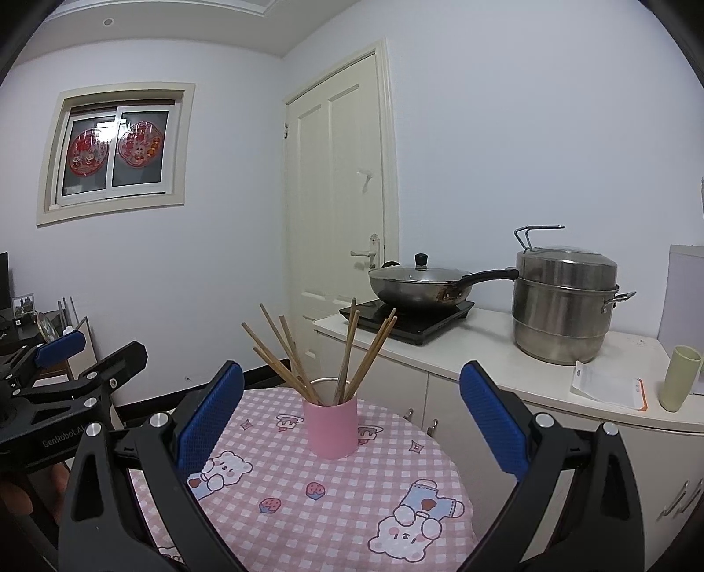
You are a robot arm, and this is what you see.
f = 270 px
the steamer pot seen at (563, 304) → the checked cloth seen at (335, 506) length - 54.5 cm.
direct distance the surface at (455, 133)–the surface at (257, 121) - 141.0 cm.
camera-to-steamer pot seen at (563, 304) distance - 43.2 cm.
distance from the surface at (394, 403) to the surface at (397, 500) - 34.7 cm.
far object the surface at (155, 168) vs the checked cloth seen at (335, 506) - The surface at (155, 168).
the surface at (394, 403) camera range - 61.8 cm.
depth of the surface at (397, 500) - 27.4 cm.
